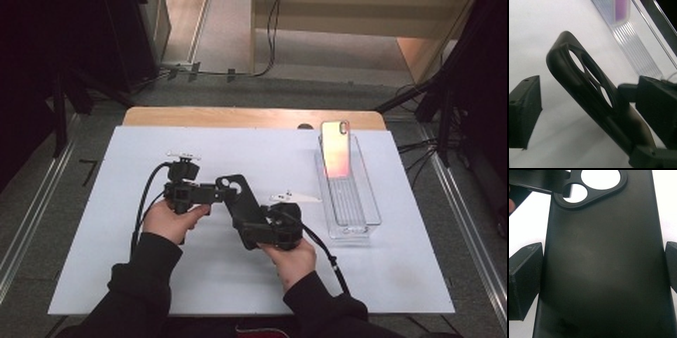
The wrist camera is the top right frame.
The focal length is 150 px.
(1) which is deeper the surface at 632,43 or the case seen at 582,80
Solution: The surface at 632,43 is more distant.
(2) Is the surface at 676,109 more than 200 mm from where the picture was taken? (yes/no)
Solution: no
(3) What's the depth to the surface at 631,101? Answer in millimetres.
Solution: 188 mm, roughly.
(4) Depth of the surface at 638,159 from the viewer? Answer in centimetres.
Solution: Roughly 11.5 cm.
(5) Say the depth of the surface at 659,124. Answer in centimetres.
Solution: The surface at 659,124 sits about 8.9 cm away.
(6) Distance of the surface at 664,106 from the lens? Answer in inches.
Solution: Roughly 3.3 in from the viewpoint.
